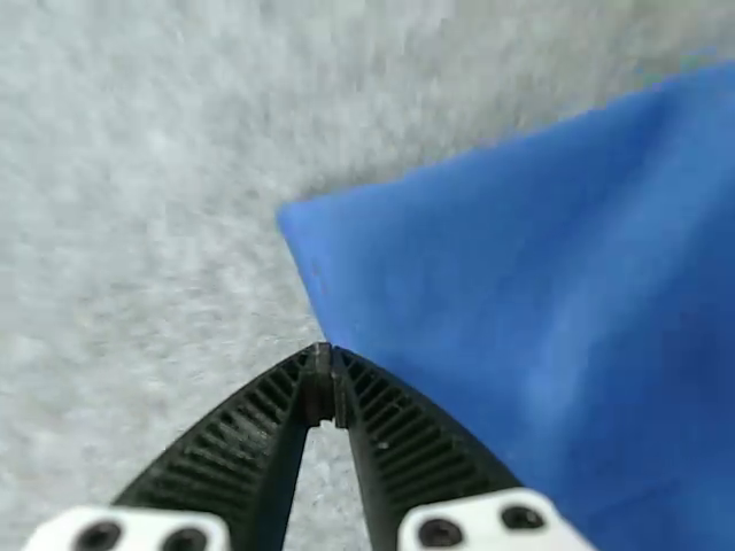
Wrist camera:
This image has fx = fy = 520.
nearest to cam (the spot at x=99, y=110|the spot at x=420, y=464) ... the spot at x=420, y=464
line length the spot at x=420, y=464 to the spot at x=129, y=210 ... 12 cm
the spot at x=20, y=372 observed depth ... 17 cm
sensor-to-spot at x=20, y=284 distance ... 17 cm
